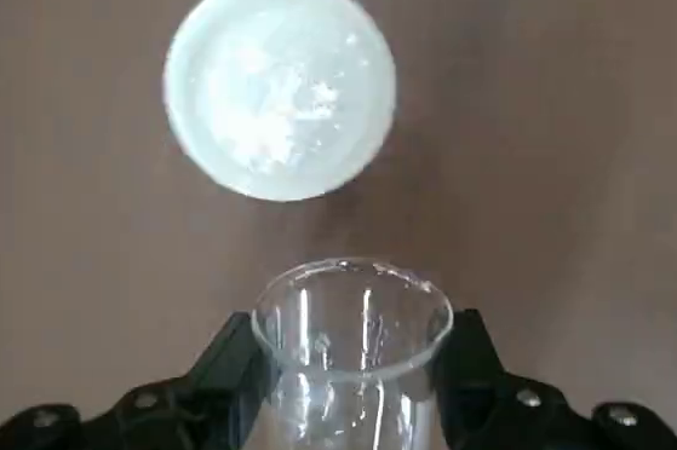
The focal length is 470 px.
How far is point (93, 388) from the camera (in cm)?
30.4
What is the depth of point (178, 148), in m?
0.289
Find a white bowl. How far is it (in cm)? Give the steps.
Pixel: (281, 71)
Endpoints: (164, 87), (395, 87)
Span in the image = 395 - 164 = 231 px
Physical span ~ 12.0 cm
Depth = focal length * physical span / span in the image = 470 * 12.0 / 231 = 24.4 cm
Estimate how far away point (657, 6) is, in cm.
31.9
